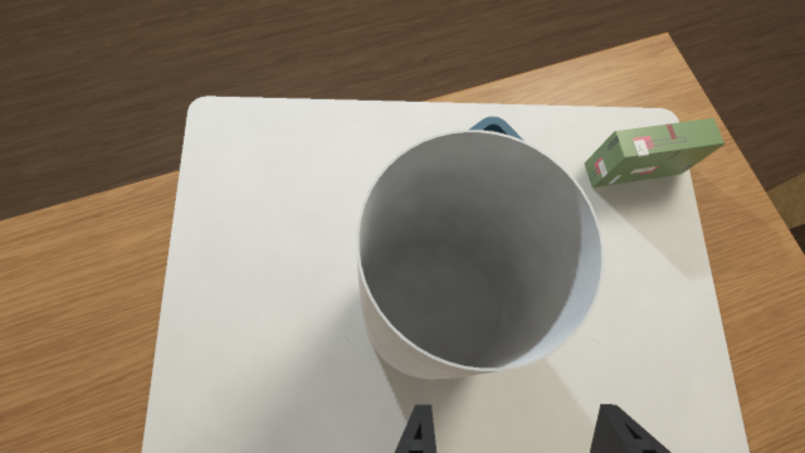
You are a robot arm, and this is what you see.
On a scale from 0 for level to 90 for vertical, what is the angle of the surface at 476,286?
Approximately 0°.

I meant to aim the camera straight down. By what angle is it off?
Approximately 19°.

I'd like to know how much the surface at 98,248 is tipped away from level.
Approximately 0°.

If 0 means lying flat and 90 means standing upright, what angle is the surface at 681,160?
Approximately 90°.

